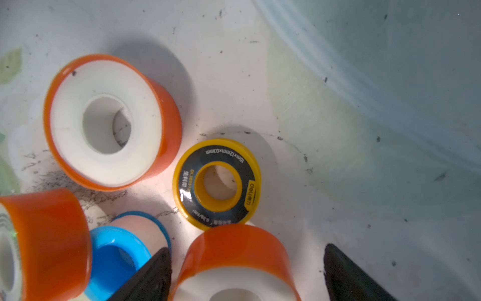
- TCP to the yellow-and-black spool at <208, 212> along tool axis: 1.8 cm
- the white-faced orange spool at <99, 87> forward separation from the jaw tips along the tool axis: 4.0 cm
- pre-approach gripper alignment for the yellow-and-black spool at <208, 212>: left 2.3 cm, then up 1.1 cm
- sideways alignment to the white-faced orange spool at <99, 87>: left 8.3 cm
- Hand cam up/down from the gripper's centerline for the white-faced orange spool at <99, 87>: up
